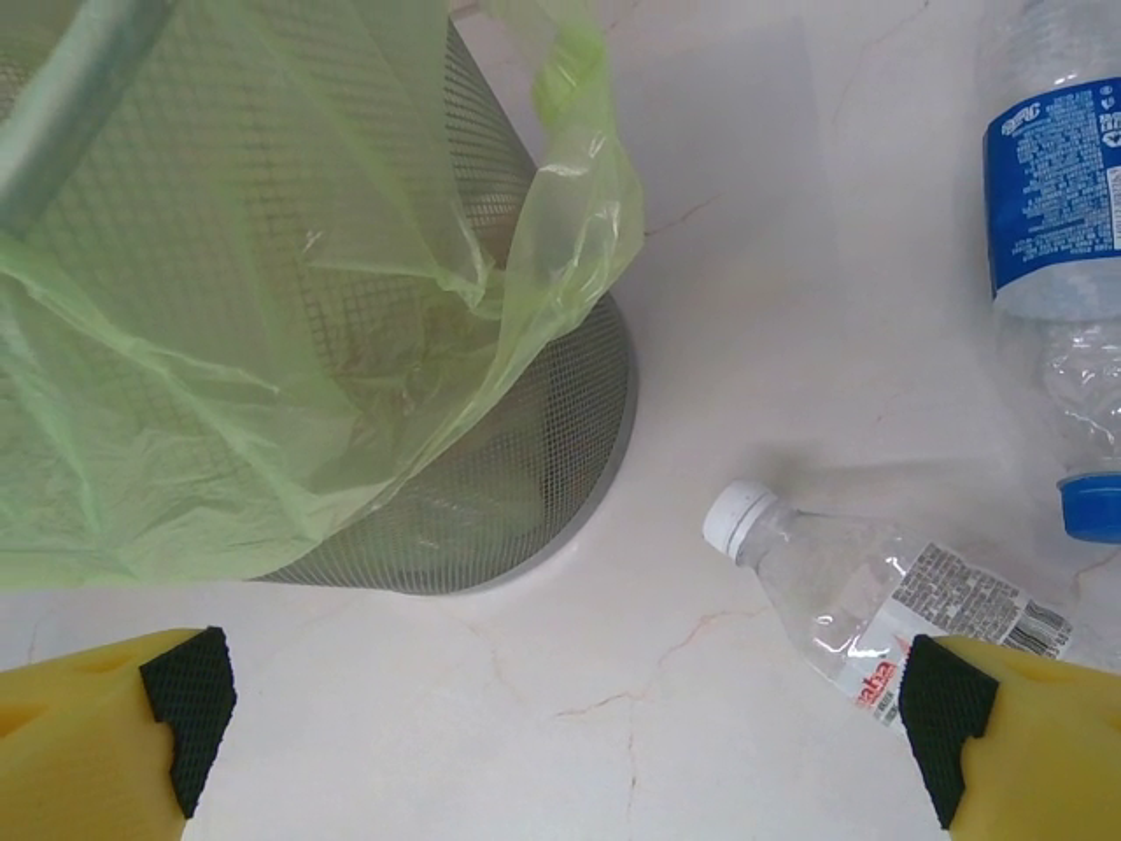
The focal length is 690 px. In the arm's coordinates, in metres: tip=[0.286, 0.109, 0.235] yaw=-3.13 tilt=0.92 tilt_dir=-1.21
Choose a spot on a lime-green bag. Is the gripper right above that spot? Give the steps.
Lime-green bag: pixel (263, 351)
Going straight down, the gripper lands at: (785, 688)
Error right in the picture ≈ -0.065 m
Error up in the picture ≈ 0.061 m
Picture right, in the arm's axes = (cos(yaw), sin(yaw)) = (cos(-3.13), sin(-3.13)) = (-1.000, -0.012)
Picture up, in the arm's axes = (-sin(yaw), cos(yaw)) = (0.012, -1.000)
Move = error right · picture right + error up · picture up = -0.065 · (-1.000, -0.012) + 0.061 · (0.012, -1.000) = (0.066, -0.060) m
Target = tip + move = (0.286, 0.109) + (0.066, -0.060) = (0.352, 0.049) m
Length of the move = √(0.066² + (-0.060)²) = 0.089 m
Lined up (within 0.02 m)? 0.089 ≥ 0.02, so no
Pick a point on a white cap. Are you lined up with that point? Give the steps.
White cap: pixel (738, 519)
Going straight down, the gripper lands at: (785, 688)
Error right in the picture ≈ -0.005 m
Error up in the picture ≈ 0.061 m
Picture right, in the arm's axes = (cos(yaw), sin(yaw)) = (cos(-3.13), sin(-3.13)) = (-1.000, -0.012)
Picture up, in the arm's axes = (-sin(yaw), cos(yaw)) = (0.012, -1.000)
Move = error right · picture right + error up · picture up = -0.005 · (-1.000, -0.012) + 0.061 · (0.012, -1.000) = (0.006, -0.061) m
Target = tip + move = (0.286, 0.109) + (0.006, -0.061) = (0.292, 0.048) m
Length of the move = √(0.006² + (-0.061)²) = 0.061 m
Lined up (within 0.02 m)? 0.061 ≥ 0.02, so no
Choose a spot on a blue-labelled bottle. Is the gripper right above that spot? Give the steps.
Blue-labelled bottle: pixel (1060, 211)
Going straight down, the gripper lands at: (785, 688)
Error right in the picture ≈ 0.123 m
Error up in the picture ≈ 0.162 m
Picture right, in the arm's axes = (cos(yaw), sin(yaw)) = (cos(-3.13), sin(-3.13)) = (-1.000, -0.012)
Picture up, in the arm's axes = (-sin(yaw), cos(yaw)) = (0.012, -1.000)
Move = error right · picture right + error up · picture up = 0.123 · (-1.000, -0.012) + 0.162 · (0.012, -1.000) = (-0.121, -0.163) m
Target = tip + move = (0.286, 0.109) + (-0.121, -0.163) = (0.165, -0.054) m
Length of the move = √((-0.121)² + (-0.163)²) = 0.203 m
Lined up (within 0.02 m)? 0.203 ≥ 0.02, so no
